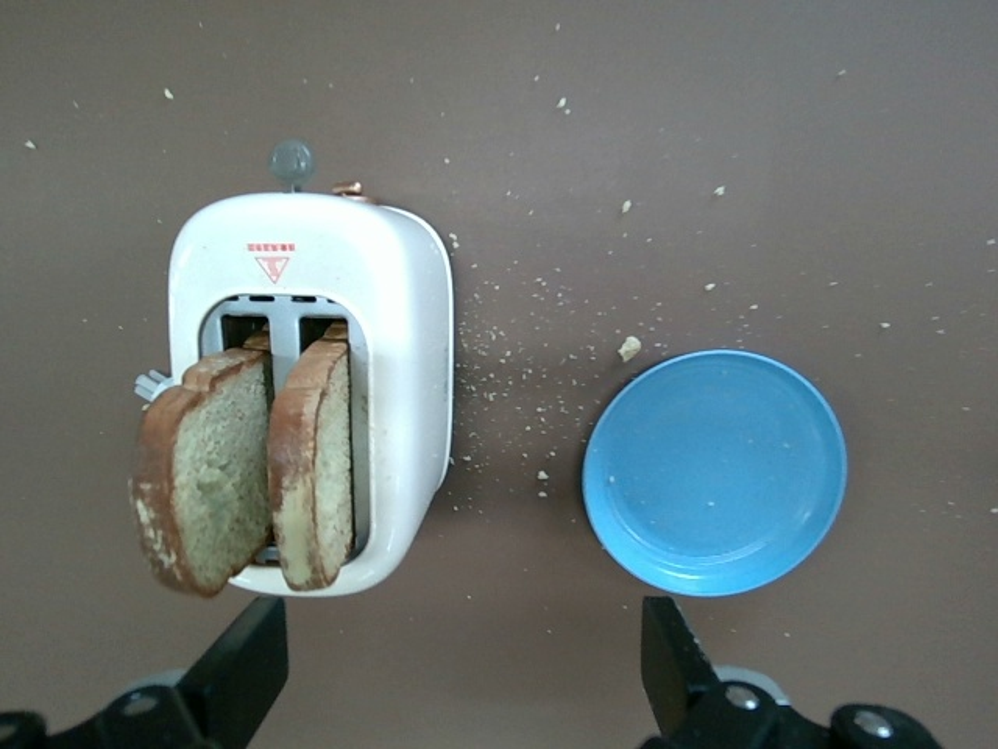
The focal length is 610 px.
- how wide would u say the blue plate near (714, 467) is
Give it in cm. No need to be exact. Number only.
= 20
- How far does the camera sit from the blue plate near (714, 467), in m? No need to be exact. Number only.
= 0.47
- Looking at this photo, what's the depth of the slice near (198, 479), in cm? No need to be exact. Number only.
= 27
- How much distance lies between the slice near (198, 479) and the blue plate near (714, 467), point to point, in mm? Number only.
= 366
